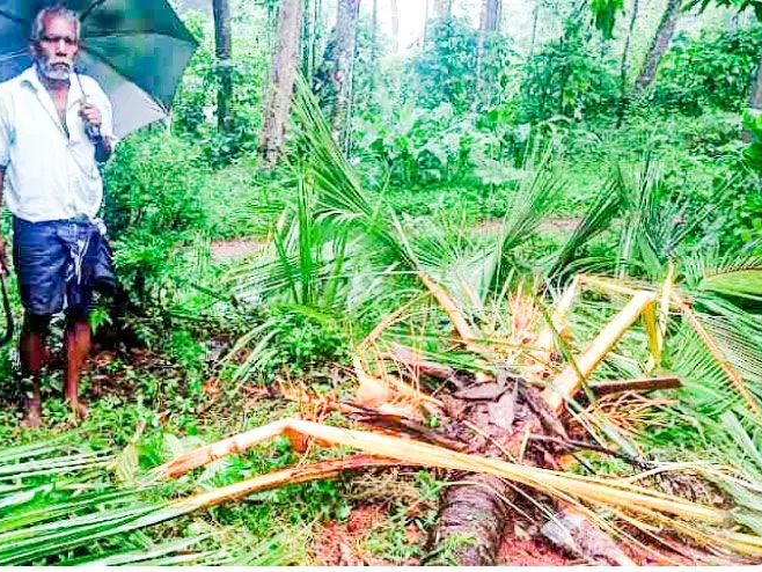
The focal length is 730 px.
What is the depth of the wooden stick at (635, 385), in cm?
223.9
